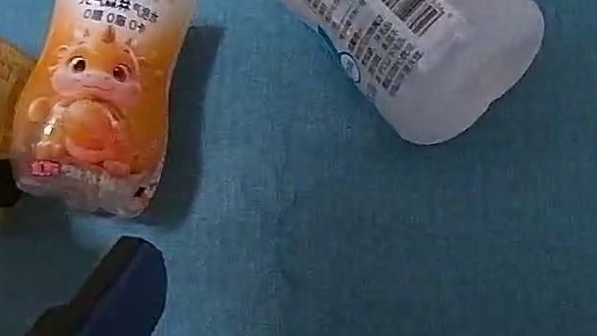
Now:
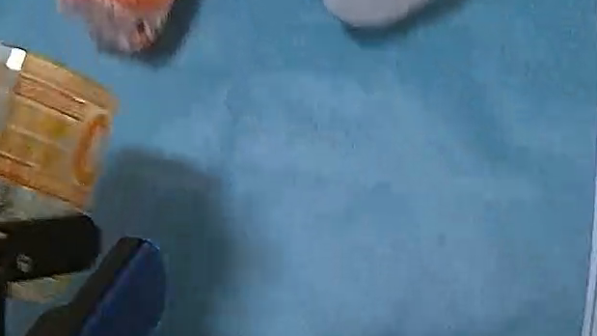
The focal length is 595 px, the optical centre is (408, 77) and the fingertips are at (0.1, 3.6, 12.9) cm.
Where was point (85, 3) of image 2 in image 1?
[59, 183]
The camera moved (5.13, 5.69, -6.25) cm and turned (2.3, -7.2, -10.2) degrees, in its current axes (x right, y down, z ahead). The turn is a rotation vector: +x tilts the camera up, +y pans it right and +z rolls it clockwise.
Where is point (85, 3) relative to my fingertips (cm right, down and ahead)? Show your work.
Match in image 1: (59, 183)
Lens distortion: too large to triangulate
Depth ≈ 24.8 cm
Right of the camera ≈ -15.2 cm
Down from the camera ≈ -3.5 cm
From the fingertips = (right, down, depth) - fingertips = (-15.2, -3.5, 24.8) - (0.1, 3.6, 12.9) = (-15.3, -7.1, 11.9) cm
Between the fingers? no
